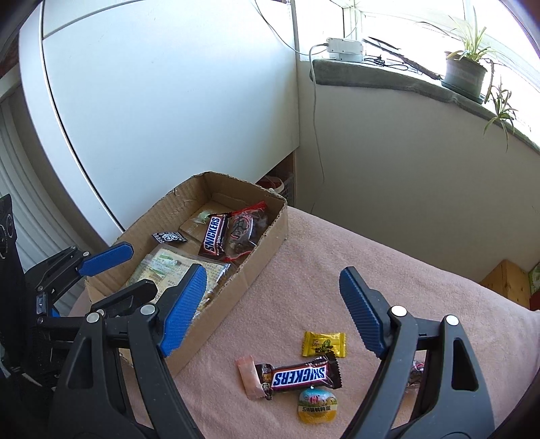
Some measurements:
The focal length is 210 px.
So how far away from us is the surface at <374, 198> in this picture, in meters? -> It's about 0.648 m away.
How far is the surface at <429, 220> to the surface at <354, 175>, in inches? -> 12.2 in
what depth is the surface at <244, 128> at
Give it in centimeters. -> Maybe 47.6 cm.
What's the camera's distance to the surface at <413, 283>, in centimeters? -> It's roughly 21.1 cm from the lens.
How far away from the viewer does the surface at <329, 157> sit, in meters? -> About 0.666 m from the camera.
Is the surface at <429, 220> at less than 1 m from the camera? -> yes
